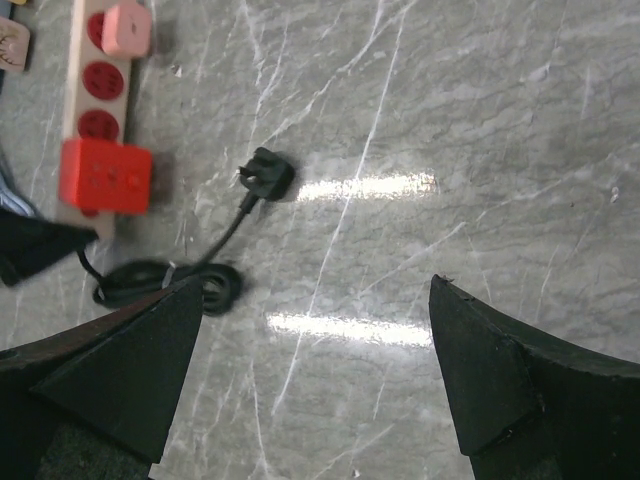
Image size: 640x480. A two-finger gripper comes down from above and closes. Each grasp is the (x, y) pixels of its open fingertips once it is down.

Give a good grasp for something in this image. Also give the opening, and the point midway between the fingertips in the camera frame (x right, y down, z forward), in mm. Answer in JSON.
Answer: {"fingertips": [[225, 221], [249, 240]], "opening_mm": 30, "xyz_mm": [-78, -6, 341]}

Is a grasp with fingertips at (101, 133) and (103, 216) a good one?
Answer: Yes

